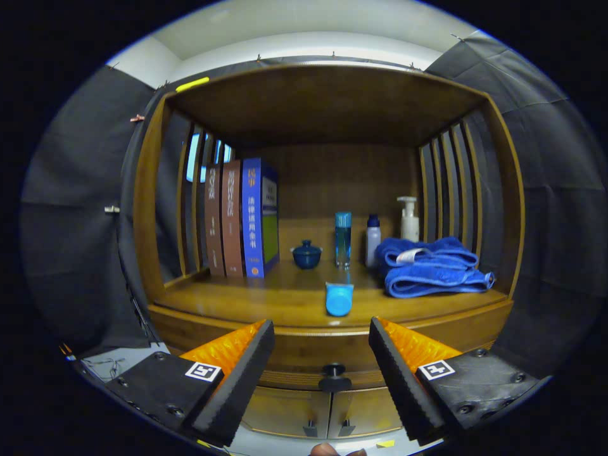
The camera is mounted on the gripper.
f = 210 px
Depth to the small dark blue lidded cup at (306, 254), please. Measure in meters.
Roughly 0.445 m from the viewpoint.
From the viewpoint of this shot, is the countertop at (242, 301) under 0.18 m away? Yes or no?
No
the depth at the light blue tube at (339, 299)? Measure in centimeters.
22.8 cm or so.
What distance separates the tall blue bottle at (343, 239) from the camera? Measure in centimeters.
Approximately 45.0 cm.
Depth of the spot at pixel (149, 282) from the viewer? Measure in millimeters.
I'd estimate 232 mm.
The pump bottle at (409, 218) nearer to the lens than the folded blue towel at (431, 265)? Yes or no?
No
